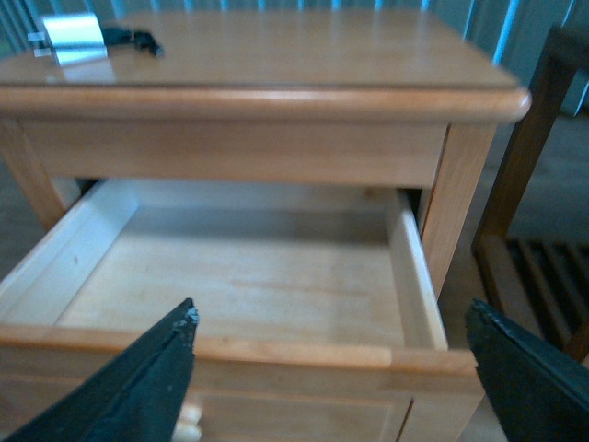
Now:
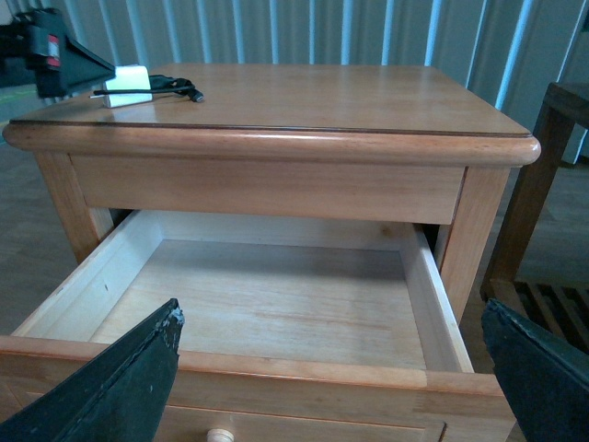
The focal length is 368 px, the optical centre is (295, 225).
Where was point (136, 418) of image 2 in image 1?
on the gripper
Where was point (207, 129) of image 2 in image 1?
[163, 89]
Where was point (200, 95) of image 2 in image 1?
[158, 48]
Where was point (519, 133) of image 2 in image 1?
[507, 86]
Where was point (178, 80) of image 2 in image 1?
[136, 32]
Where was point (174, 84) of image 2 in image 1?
[132, 36]
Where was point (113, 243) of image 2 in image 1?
[80, 214]
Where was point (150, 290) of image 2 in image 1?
[125, 261]
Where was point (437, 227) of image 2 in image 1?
[419, 189]
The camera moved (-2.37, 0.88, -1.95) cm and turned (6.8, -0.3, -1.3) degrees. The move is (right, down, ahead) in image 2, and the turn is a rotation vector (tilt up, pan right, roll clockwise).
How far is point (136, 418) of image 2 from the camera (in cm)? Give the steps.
In image 1: it moves with the camera, so can't triangulate
Depth by eye: about 7.9 cm
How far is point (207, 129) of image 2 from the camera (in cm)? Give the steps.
In image 1: (163, 89)
Lens distortion: small
Without the rotation = (163, 89) rotated by (-6.8, 0.3, 1.3) degrees = (172, 134)
Shift in x = 172 - 207 = -35 px
Pixels from centre = 172 - 295 = -123 px
Depth = (focal length * move right - pixels from centre * move ahead) / shift = (368 * (-2.37) - (-123) * (-1.95)) / (-35) = (-872.16 - 239.85) / (-35) = -1112.01 / (-35) = 31.8 cm
